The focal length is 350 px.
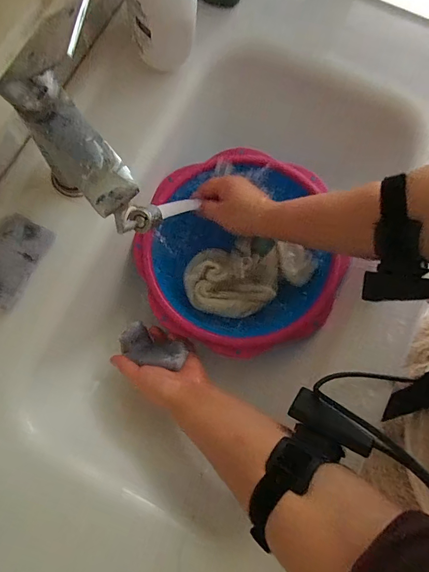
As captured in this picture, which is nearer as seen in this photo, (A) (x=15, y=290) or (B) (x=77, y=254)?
(A) (x=15, y=290)

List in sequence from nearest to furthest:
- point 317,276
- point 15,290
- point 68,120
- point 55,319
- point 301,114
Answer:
point 68,120 → point 15,290 → point 55,319 → point 317,276 → point 301,114

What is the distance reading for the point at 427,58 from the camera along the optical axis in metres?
0.514

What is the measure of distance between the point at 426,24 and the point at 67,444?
2.240 feet

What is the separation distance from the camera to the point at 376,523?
0.249m

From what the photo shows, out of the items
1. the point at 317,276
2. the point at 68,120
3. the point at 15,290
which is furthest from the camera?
the point at 317,276

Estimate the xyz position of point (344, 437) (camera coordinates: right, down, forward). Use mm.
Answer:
(104, 127, 304)

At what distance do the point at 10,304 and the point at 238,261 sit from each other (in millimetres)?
278

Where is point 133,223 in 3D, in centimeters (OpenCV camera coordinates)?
(-7.7, -5.6, 31.4)

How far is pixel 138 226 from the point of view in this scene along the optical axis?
1.049 ft

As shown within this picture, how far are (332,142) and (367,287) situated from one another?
0.281m

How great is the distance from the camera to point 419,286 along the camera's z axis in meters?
0.351

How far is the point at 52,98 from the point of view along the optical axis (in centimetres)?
26.8

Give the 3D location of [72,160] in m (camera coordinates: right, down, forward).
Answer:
(-0.116, -0.099, 0.271)

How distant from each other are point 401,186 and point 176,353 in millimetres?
298

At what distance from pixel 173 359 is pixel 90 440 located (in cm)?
12.7

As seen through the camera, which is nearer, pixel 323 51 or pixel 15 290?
pixel 15 290

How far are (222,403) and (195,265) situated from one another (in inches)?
7.21

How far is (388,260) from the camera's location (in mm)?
360

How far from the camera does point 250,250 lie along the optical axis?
472 millimetres

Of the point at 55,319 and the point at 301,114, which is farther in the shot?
the point at 301,114

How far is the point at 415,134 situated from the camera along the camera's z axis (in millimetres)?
515

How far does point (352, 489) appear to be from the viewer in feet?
0.887
